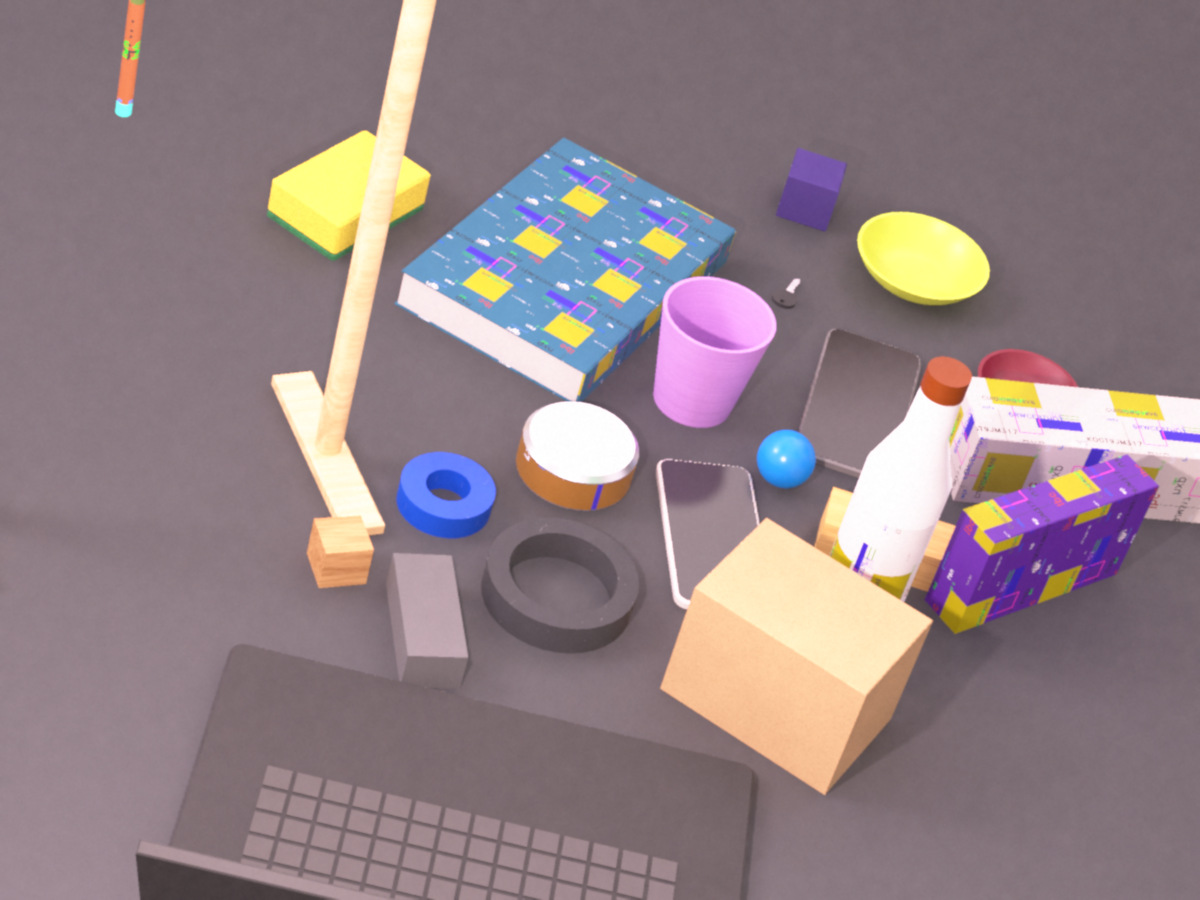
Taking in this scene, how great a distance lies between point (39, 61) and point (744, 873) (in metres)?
0.928

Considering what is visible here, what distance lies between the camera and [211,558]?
6.021 ft

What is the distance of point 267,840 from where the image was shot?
1654mm

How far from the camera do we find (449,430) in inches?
78.01

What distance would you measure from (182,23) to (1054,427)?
2.646ft

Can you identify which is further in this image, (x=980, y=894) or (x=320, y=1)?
(x=320, y=1)

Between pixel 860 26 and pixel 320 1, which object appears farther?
pixel 860 26

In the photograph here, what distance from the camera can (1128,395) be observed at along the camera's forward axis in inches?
81.84

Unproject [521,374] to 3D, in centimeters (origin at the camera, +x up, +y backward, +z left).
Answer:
(5.6, -204.3, 5.9)

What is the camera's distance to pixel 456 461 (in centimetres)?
193.0

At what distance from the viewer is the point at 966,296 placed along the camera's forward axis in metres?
2.193

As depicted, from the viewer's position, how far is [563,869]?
1.687 m

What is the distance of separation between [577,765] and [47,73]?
793 millimetres

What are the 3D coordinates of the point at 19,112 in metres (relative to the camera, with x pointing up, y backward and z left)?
(0.265, -2.145, 0.456)

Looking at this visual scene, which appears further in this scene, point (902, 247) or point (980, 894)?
point (902, 247)

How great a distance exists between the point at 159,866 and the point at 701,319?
2.560 feet

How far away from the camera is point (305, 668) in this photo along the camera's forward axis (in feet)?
5.789
